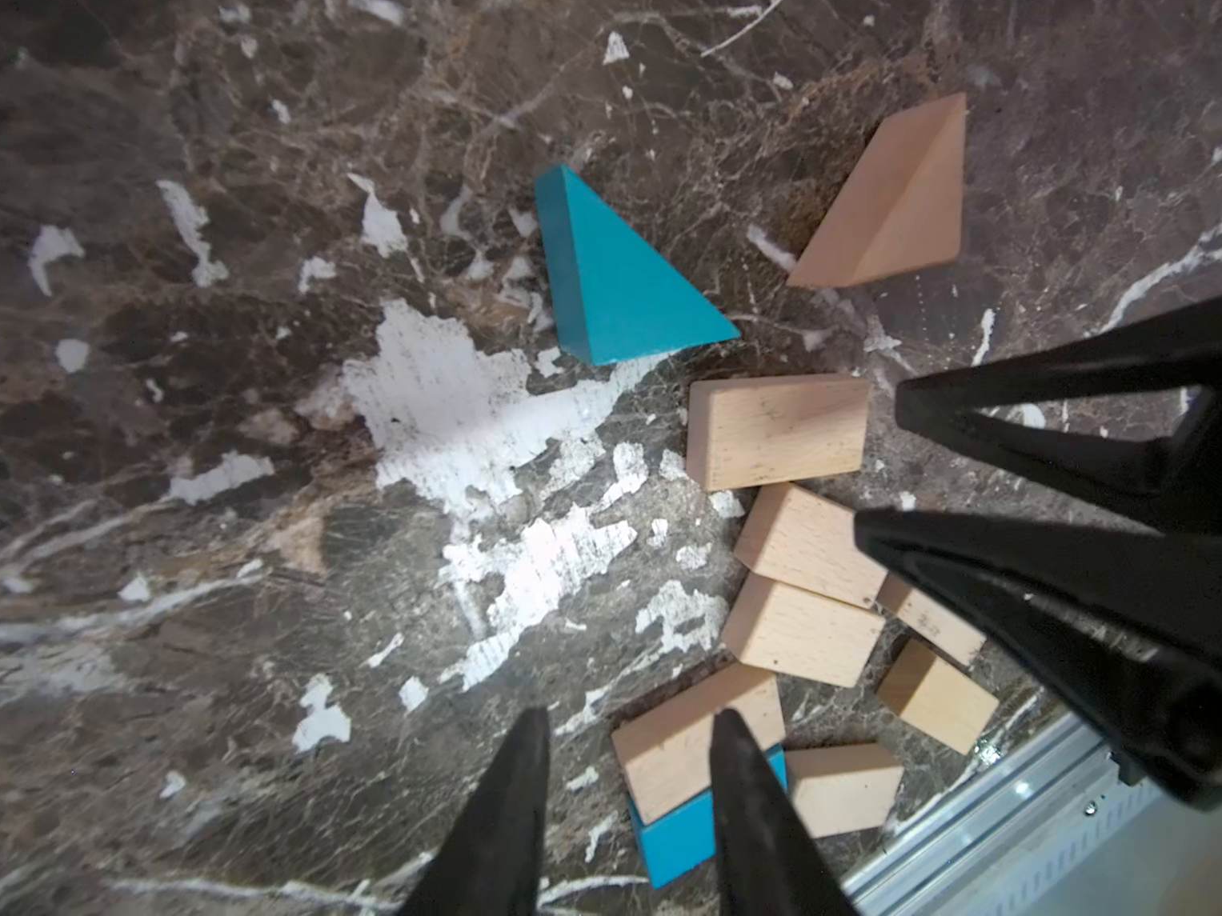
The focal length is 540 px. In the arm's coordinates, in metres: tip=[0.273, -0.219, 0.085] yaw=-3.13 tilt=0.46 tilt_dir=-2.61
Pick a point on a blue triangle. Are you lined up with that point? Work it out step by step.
Blue triangle: pixel (620, 289)
Spot straight below the gripper: (533, 557)
Error right in the picture: about 0.016 m
Error up in the picture: about 0.073 m
Picture right, in the arm's axes = (cos(yaw), sin(yaw)) = (cos(-3.13), sin(-3.13)) = (-1.000, -0.012)
Picture up, in the arm's axes = (-sin(yaw), cos(yaw)) = (0.012, -1.000)
Move = error right * picture right + error up * picture up = 0.016 * (-1.000, -0.012) + 0.073 * (0.012, -1.000) = (-0.015, -0.073) m
Goal = tip + move = (0.273, -0.219) + (-0.015, -0.073) = (0.258, -0.292) m
Length of the move = sqrt((-0.015)^2 + (-0.073)^2) = 0.075 m
Lined up (within 0.02 m)? 0.075 >= 0.02, so no
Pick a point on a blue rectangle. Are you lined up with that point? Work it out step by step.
Blue rectangle: pixel (678, 837)
Spot straight below the gripper: (533, 557)
Error right in the picture: about 0.045 m
Error up in the picture: about -0.106 m
Picture right, in the arm's axes = (cos(yaw), sin(yaw)) = (cos(-3.13), sin(-3.13)) = (-1.000, -0.012)
Picture up, in the arm's axes = (-sin(yaw), cos(yaw)) = (0.012, -1.000)
Move = error right * picture right + error up * picture up = 0.045 * (-1.000, -0.012) + (-0.106) * (0.012, -1.000) = (-0.046, 0.105) m
Goal = tip + move = (0.273, -0.219) + (-0.046, 0.105) = (0.227, -0.114) m
Length of the move = sqrt((-0.046)^2 + 0.105^2) = 0.115 m
Lined up (within 0.02 m)? 0.115 >= 0.02, so no
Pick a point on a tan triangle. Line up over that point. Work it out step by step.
Tan triangle: pixel (890, 205)
Spot straight below the gripper: (533, 557)
Error right in the picture: about 0.095 m
Error up in the picture: about 0.093 m
Picture right, in the arm's axes = (cos(yaw), sin(yaw)) = (cos(-3.13), sin(-3.13)) = (-1.000, -0.012)
Picture up, in the arm's axes = (-sin(yaw), cos(yaw)) = (0.012, -1.000)
Move = error right * picture right + error up * picture up = 0.095 * (-1.000, -0.012) + 0.093 * (0.012, -1.000) = (-0.094, -0.094) m
Goal = tip + move = (0.273, -0.219) + (-0.094, -0.094) = (0.179, -0.313) m
Length of the move = sqrt((-0.094)^2 + (-0.094)^2) = 0.133 m
Lined up before the move (within 0.02 m)? 0.133 >= 0.02, so no
